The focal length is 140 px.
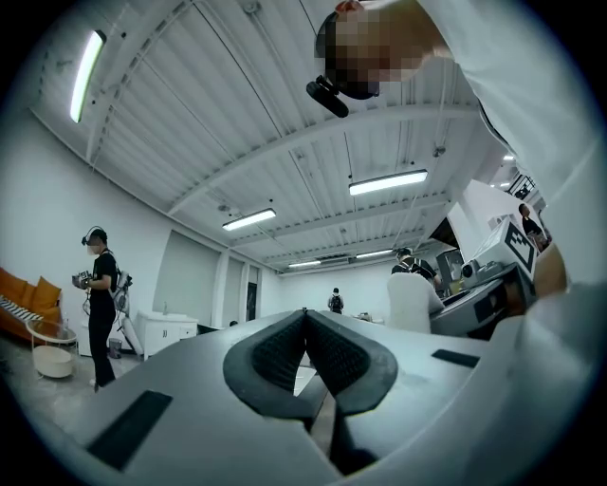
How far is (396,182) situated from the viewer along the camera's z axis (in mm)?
1784

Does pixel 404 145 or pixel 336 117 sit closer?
pixel 336 117

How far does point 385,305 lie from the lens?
13.999ft

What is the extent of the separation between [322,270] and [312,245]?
1.118 metres

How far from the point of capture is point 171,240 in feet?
8.233

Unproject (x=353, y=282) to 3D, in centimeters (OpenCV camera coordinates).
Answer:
(175.5, 148.8, 481.5)

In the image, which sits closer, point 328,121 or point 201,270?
point 328,121

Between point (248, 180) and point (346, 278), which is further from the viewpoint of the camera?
point (346, 278)

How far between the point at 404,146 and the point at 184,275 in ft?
16.074

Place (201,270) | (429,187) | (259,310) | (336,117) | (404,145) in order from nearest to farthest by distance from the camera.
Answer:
(336,117) < (404,145) < (429,187) < (201,270) < (259,310)

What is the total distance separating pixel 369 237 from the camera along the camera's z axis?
4311mm

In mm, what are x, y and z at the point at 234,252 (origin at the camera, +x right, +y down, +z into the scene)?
(-2200, 363, 4270)

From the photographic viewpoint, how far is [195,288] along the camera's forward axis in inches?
116.37

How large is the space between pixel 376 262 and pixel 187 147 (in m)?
5.634

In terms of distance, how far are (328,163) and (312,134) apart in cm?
64.2

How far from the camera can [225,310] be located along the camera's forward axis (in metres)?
3.619

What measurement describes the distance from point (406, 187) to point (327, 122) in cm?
200.8

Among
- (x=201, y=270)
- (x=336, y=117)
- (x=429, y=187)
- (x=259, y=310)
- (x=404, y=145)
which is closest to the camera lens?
(x=336, y=117)

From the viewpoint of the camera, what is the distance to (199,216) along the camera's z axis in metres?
2.798

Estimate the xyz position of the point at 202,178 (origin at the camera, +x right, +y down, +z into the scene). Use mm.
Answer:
(-1651, -1007, 1931)

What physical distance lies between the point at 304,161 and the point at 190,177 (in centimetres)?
187.7

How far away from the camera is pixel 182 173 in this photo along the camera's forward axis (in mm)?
1741

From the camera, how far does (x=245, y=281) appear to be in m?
4.421
